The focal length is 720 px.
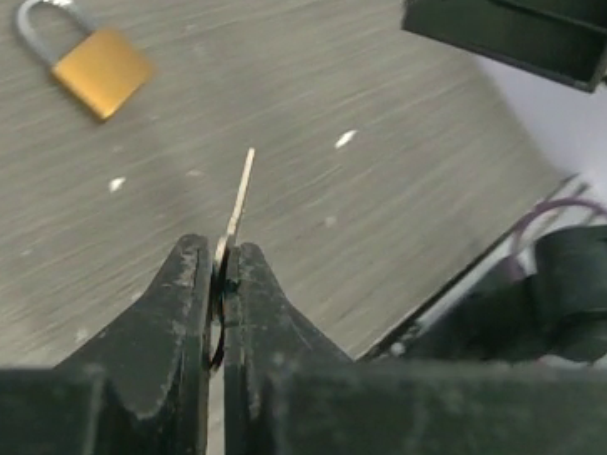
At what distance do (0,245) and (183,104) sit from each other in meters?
0.186

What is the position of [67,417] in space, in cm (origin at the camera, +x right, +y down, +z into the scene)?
(-1.1, 0.9, 3.4)

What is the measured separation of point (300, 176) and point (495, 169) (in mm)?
268

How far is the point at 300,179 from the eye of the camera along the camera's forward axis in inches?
22.92

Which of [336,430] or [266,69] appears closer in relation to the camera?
[336,430]

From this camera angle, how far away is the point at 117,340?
9.1 cm

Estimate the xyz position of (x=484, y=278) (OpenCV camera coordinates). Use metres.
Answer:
(0.158, 0.044, 0.669)

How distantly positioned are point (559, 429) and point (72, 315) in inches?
16.36

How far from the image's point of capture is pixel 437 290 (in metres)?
0.633

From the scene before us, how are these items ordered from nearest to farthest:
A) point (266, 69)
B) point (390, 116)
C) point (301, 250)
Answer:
point (301, 250), point (266, 69), point (390, 116)

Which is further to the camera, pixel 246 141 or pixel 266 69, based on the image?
pixel 266 69

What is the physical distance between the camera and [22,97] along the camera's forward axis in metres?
0.453

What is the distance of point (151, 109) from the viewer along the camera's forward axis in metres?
0.517

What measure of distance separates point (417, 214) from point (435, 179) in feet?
0.177

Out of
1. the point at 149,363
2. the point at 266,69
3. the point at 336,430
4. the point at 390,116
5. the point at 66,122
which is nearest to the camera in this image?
the point at 336,430

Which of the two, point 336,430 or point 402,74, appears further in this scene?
point 402,74

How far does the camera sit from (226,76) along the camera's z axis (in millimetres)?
577

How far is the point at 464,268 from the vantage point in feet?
2.187

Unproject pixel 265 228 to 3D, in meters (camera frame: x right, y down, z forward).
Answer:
(-0.030, 0.000, 0.539)

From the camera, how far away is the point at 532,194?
2.575 ft

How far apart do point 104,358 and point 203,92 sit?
1.605 feet

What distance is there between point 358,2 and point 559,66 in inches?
18.54

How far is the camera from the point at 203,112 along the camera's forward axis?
0.545 meters
